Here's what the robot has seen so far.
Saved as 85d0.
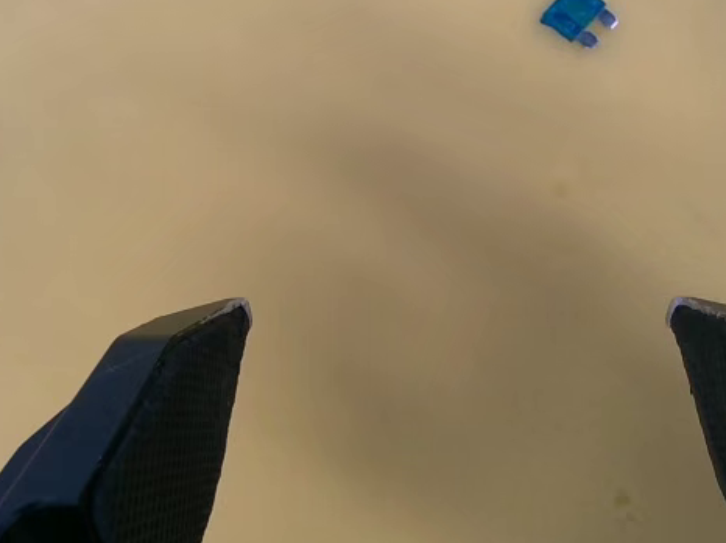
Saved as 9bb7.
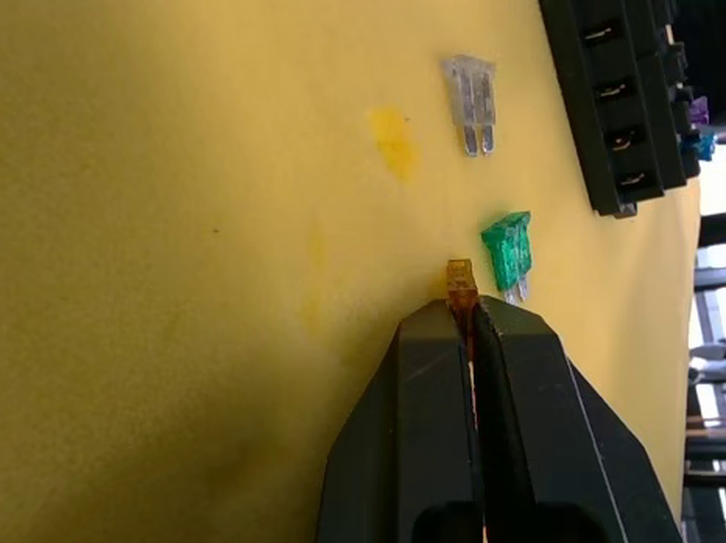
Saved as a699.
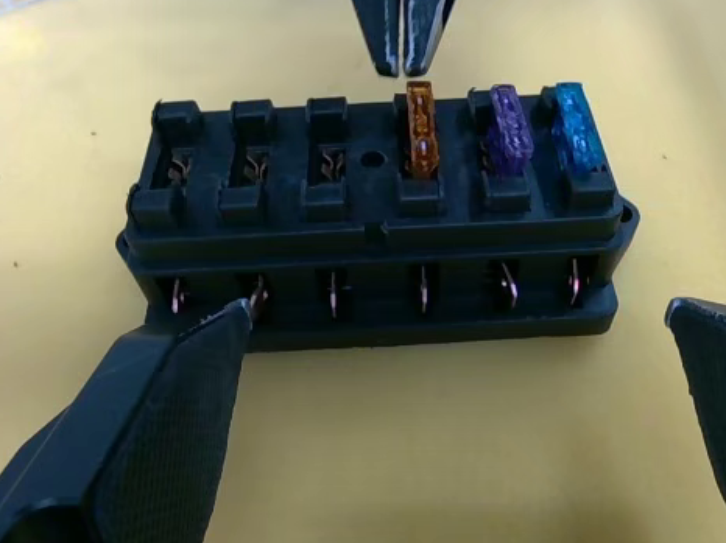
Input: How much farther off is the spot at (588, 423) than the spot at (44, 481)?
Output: That's about 0.053 m.
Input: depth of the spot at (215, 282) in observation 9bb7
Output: It's roughly 0.067 m from the lens.
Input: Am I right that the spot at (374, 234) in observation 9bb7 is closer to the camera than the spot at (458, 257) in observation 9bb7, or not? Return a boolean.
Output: true
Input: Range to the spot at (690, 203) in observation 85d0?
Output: That's 0.160 m.
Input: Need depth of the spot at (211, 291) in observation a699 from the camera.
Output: Roughly 0.121 m from the viewpoint.
